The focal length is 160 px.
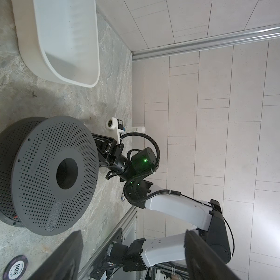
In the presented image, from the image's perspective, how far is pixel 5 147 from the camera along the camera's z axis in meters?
0.23

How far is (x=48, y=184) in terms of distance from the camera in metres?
0.25

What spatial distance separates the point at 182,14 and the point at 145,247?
744 mm

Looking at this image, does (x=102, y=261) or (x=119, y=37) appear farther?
(x=119, y=37)

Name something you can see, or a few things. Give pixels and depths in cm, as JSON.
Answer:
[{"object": "chip", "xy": [16, 268], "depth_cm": 25.1}]

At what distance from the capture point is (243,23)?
0.62 metres

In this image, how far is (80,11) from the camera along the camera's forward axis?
0.37m

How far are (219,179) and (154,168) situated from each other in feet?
1.54

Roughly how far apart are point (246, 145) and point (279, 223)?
0.35 m

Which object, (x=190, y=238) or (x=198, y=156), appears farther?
(x=198, y=156)

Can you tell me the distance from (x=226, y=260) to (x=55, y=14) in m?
0.63

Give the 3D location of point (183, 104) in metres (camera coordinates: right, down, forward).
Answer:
(0.209, -0.155, 0.776)

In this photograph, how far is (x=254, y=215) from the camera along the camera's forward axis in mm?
722

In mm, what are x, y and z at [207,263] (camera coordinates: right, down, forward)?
(28, 48, 64)

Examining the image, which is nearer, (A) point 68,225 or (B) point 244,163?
(A) point 68,225

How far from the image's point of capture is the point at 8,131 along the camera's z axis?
0.800 ft

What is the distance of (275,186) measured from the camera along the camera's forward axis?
692 mm

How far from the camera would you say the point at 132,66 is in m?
0.83
